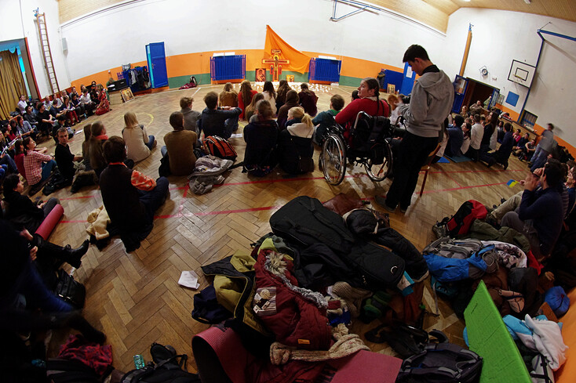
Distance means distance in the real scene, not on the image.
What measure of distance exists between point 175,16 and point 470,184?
30.4ft

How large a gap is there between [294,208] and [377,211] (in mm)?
1178

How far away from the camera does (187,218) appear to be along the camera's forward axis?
143 inches

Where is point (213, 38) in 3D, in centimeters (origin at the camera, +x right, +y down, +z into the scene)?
(-244, -499, 1000)

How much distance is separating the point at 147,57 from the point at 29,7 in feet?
10.1

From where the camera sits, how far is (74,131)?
6648mm

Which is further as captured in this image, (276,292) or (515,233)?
(515,233)

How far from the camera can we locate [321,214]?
2996 millimetres

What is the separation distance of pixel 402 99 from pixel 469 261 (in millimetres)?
4174

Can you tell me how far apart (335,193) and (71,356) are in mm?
3197

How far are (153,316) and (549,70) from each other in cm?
856

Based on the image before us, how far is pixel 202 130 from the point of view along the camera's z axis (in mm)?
5332

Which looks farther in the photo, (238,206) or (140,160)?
(140,160)

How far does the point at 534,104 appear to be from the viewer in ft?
22.7

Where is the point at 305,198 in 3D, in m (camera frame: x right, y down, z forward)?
(0.19, 0.07, 3.24)

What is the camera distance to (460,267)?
2.65 metres

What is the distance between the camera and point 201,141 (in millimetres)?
5051

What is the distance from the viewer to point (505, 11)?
784cm

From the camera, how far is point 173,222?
11.7 ft

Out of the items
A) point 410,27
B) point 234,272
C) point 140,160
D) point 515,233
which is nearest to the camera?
point 234,272

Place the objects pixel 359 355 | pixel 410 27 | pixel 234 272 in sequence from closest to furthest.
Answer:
1. pixel 359 355
2. pixel 234 272
3. pixel 410 27

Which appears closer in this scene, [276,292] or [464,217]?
[276,292]

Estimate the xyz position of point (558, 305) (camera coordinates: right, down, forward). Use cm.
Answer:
(228, 97, 258)
